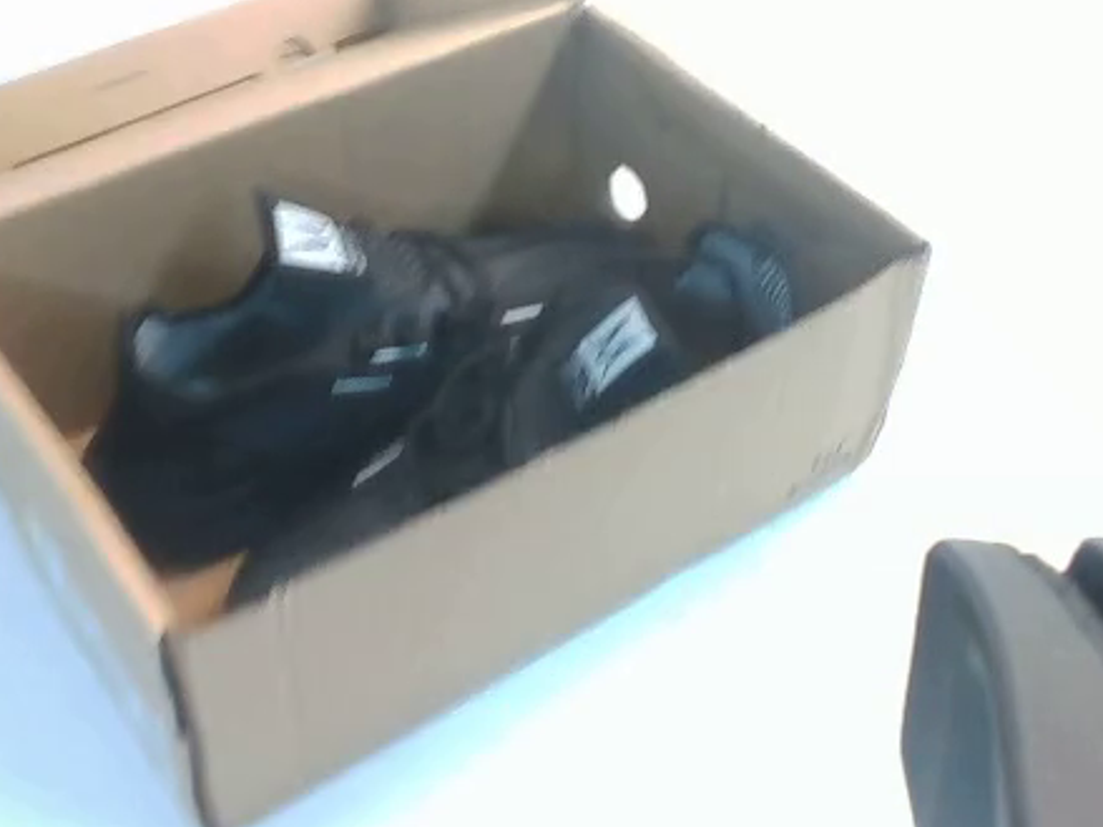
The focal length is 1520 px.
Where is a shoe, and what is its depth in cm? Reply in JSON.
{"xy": [249, 400], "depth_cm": 56.4}
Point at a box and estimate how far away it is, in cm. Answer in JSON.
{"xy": [445, 84], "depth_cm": 64.8}
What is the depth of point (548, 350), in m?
0.56
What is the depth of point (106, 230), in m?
0.59
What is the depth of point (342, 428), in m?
0.59
